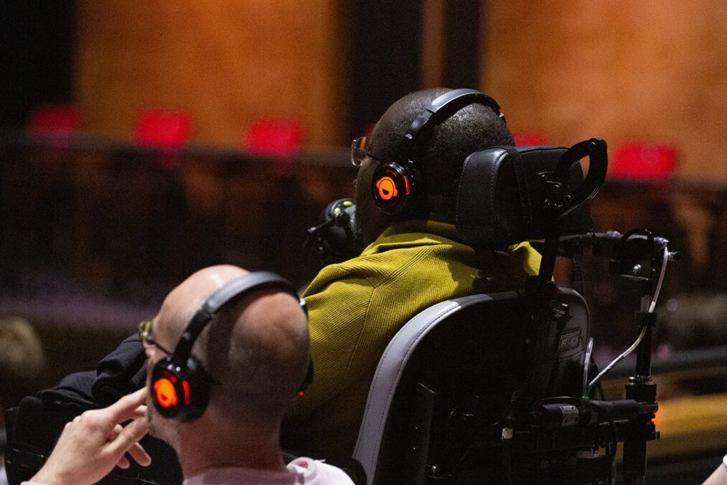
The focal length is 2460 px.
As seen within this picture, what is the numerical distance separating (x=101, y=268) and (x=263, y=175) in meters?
1.00

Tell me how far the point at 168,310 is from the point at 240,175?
10.6 m

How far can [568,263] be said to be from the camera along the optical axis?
1035 cm

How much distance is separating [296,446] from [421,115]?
594mm

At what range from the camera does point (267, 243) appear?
1223 cm

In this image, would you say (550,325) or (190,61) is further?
(190,61)

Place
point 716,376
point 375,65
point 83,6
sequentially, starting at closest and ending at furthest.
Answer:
1. point 716,376
2. point 375,65
3. point 83,6

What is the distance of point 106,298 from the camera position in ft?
42.1

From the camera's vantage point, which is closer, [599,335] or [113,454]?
[113,454]

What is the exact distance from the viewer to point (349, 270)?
3.91m

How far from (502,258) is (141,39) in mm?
13717

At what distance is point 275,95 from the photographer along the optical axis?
1621 cm

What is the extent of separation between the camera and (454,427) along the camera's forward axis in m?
3.84

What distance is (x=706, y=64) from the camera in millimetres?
13359

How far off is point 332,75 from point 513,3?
5.54 ft

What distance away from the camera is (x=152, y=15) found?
57.8ft

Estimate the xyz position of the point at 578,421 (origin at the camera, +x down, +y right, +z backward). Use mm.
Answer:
(288, 347, -3980)

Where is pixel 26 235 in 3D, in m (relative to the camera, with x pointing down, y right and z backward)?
(-0.04, -1.86, -13.61)

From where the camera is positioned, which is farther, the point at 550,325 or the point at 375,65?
the point at 375,65

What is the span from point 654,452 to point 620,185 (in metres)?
4.38

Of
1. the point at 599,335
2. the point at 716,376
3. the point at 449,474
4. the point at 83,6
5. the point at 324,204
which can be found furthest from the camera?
the point at 83,6

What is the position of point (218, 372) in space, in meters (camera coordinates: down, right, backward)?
(0.14, -0.16, -2.67)

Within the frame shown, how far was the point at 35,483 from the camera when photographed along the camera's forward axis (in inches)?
118
